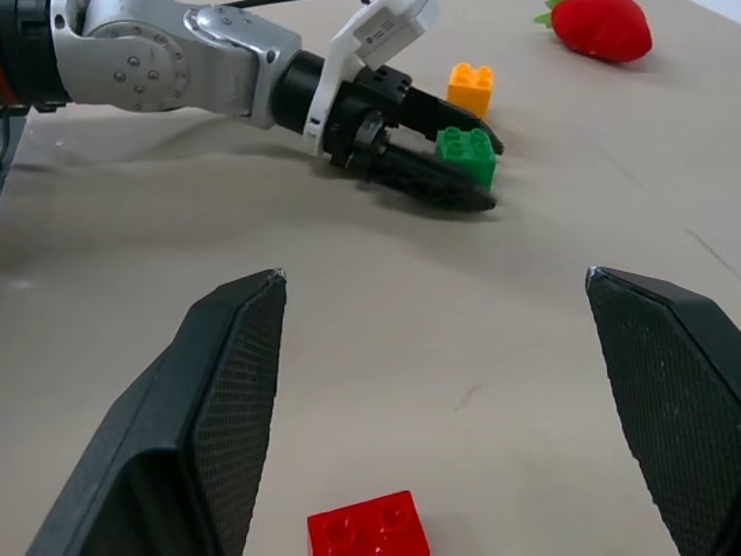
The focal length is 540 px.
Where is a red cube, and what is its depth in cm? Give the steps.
Location: (368, 530)
Opposite edges: (308, 523), (421, 523)
Size in the image = 421 − 308 = 113 px
Actual size ≈ 3.1 cm
Distance from the camera = focal length × actual size / size in the image = 540 × 3.1 / 113 = 14.8 cm
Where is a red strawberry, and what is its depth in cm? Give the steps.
Location: (599, 25)
Opposite edges: (547, 7), (652, 38)
Size in the image = √((652 − 547)² + (38 − 7)²) = 109 px
Actual size ≈ 10.1 cm
Distance from the camera = focal length × actual size / size in the image = 540 × 10.1 / 109 = 50.0 cm
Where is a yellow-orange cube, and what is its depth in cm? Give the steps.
Location: (470, 89)
Opposite edges: (448, 83), (492, 94)
Size in the image = √((492 − 448)² + (94 − 83)²) = 45 px
Actual size ≈ 3.1 cm
Distance from the camera = focal length × actual size / size in the image = 540 × 3.1 / 45 = 37.2 cm
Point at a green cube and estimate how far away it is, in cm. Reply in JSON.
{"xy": [465, 156], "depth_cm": 30.4}
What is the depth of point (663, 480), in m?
0.08
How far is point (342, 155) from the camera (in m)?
0.31
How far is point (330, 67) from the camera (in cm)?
29.2
